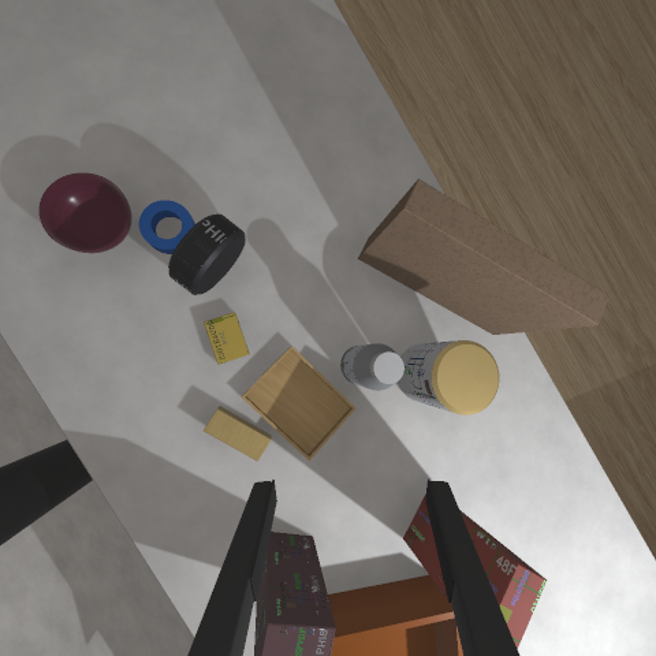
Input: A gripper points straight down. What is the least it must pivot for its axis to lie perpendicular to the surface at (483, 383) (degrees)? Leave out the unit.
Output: 0
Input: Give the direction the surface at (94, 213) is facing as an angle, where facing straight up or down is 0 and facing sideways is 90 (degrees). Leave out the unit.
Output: 0
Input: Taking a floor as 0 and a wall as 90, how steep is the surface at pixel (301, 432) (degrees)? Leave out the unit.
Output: 0
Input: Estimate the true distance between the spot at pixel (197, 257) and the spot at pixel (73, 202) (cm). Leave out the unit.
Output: 17.8
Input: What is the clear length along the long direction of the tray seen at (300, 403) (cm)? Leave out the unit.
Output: 10.0
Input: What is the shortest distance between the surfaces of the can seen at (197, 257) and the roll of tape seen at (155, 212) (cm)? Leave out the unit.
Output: 1.7
